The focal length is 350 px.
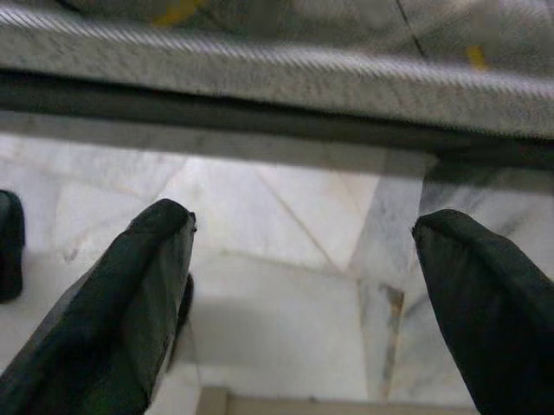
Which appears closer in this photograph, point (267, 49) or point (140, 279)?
point (140, 279)

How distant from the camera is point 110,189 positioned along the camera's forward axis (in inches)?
23.83

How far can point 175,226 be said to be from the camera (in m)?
0.09

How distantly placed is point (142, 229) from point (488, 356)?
0.256 feet

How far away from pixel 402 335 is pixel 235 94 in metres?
0.54

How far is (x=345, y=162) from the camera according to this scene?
0.64 m

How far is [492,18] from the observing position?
0.23m

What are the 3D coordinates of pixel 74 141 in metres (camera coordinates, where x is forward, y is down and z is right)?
(0.601, -0.110, -0.345)

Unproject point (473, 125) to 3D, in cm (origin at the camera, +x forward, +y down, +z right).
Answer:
(40.4, -9.3, 23.2)

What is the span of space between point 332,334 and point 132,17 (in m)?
0.59

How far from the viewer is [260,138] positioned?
62.3 cm

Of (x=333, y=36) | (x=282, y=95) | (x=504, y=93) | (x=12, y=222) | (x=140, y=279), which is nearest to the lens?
(x=140, y=279)

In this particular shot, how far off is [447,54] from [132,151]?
513mm

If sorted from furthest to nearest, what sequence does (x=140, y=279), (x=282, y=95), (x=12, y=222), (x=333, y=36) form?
(x=12, y=222), (x=282, y=95), (x=333, y=36), (x=140, y=279)

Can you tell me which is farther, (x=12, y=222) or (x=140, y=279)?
(x=12, y=222)

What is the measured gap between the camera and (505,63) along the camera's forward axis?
0.866ft

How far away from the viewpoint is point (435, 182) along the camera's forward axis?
649mm

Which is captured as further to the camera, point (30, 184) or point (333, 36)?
point (30, 184)

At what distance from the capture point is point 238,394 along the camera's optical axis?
64.0cm

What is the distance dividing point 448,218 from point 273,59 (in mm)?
210

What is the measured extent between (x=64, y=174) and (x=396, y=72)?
1.856ft

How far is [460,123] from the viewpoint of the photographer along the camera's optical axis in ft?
1.32

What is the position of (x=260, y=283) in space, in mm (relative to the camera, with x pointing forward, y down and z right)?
(633, 142, -24)
